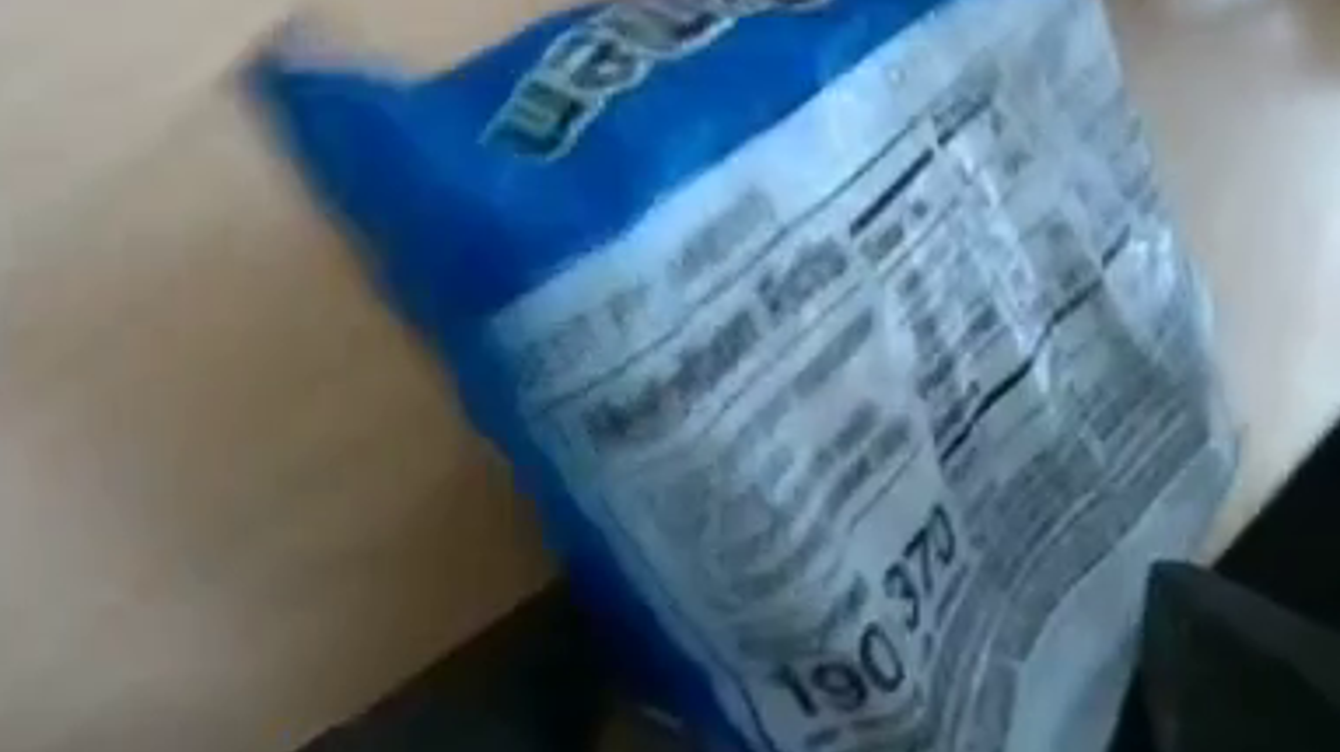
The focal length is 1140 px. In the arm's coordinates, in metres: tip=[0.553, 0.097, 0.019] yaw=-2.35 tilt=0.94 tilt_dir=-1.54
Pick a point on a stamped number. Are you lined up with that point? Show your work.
Stamped number: at (883, 655)
Where the gripper would land if lowered vertically: (693, 657)
Error right in the picture ~ -0.009 m, ignoring height (the point only appears right of the landing spot because of the viewpoint)
Error up in the picture ~ -0.002 m
Picture right, in the arm's axes = (cos(yaw), sin(yaw)) = (cos(-2.35), sin(-2.35)) = (-0.703, -0.711)
Picture up, in the arm's axes = (-sin(yaw), cos(yaw)) = (0.711, -0.703)
Move = error right * picture right + error up * picture up = -0.009 * (-0.703, -0.711) + (-0.002) * (0.711, -0.703) = (0.005, 0.008) m
New position = tip + move = (0.553, 0.097) + (0.005, 0.008) = (0.558, 0.105) m
Length of the move = sqrt(0.005**2 + 0.008**2) = 0.009 m
Lined up (within 0.02 m)? 0.009 < 0.02, so yes
